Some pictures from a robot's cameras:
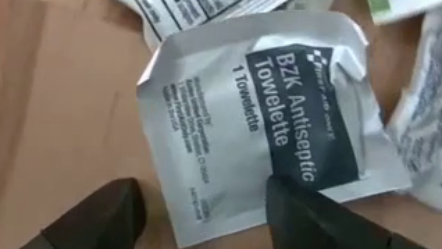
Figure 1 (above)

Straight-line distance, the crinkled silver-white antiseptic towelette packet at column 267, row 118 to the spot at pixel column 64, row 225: 1.6 inches.
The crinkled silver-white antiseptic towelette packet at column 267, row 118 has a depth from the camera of 3.4 inches.
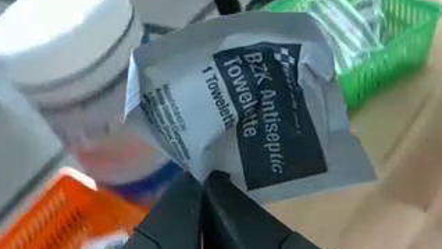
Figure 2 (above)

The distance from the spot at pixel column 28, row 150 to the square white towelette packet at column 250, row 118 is 86.3 inches.
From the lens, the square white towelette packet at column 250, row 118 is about 3.9 inches away.
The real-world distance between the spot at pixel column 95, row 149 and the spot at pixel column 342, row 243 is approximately 7.8 inches.
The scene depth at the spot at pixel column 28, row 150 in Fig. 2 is 81.7 inches.
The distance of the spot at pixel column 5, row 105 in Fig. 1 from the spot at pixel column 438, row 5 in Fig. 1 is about 3.2 inches.
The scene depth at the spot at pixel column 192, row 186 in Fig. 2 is 3.8 inches.
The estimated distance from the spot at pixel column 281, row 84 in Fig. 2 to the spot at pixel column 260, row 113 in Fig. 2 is 0.3 inches.
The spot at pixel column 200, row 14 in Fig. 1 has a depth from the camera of 3.2 inches.
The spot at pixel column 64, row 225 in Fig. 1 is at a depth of 2.9 inches.
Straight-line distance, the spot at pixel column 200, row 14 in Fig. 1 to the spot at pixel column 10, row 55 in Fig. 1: 1.4 inches.
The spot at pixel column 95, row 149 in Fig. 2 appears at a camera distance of 13.3 inches.
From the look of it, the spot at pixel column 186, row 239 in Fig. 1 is 3.4 inches from the camera.
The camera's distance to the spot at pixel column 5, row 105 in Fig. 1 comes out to 3.1 inches.
